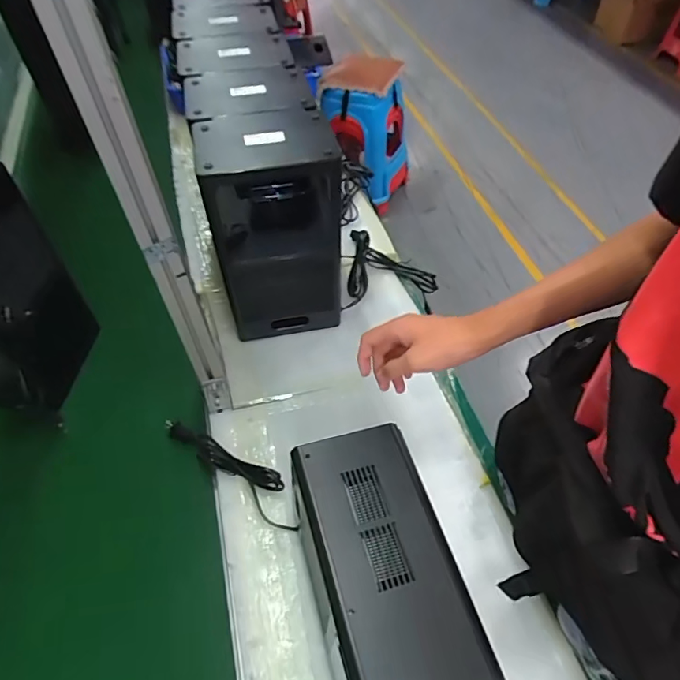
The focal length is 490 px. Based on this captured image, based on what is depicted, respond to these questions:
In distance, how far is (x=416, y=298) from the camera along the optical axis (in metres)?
1.013

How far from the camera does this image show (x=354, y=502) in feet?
1.717

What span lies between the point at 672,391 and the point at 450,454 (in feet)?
1.605

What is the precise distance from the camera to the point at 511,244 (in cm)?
231.3

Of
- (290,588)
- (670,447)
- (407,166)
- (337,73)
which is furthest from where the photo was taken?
(407,166)

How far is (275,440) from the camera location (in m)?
0.784

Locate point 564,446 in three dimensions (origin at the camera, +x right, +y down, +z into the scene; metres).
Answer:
(0.205, 0.097, 0.443)

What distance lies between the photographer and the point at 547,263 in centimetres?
237.8

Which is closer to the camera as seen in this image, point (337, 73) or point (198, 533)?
point (198, 533)

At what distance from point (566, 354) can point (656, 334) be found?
259 millimetres

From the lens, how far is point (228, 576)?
2.185 ft

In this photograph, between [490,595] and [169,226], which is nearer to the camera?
[169,226]

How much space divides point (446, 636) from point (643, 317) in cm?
33.7

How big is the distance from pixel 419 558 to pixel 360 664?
0.357 ft

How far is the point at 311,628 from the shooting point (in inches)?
24.60

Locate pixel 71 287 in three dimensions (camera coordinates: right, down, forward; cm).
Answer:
(-46.7, -9.1, 84.4)

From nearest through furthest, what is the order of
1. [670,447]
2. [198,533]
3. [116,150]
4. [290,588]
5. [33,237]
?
[670,447] < [116,150] < [290,588] < [33,237] < [198,533]

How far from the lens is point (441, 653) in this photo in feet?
1.463

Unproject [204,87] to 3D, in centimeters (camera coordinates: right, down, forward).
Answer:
(-21.2, -39.4, 75.9)

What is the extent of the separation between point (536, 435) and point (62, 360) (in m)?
0.740

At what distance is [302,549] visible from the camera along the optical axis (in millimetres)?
680

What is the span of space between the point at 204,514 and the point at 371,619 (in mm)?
735

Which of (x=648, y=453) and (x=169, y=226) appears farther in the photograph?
(x=169, y=226)
